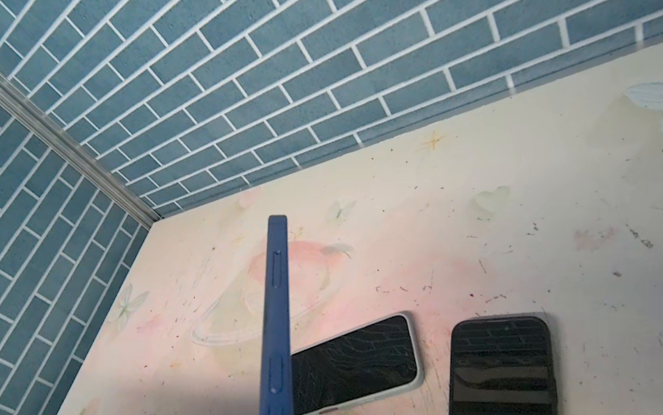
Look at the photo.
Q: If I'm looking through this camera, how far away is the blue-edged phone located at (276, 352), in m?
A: 0.095 m
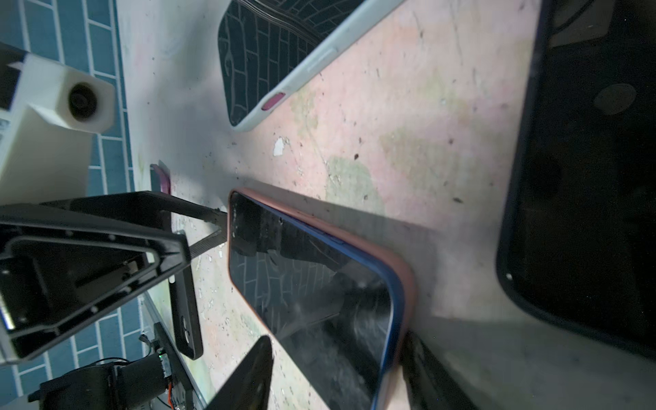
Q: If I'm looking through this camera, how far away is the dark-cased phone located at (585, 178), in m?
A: 0.053 m
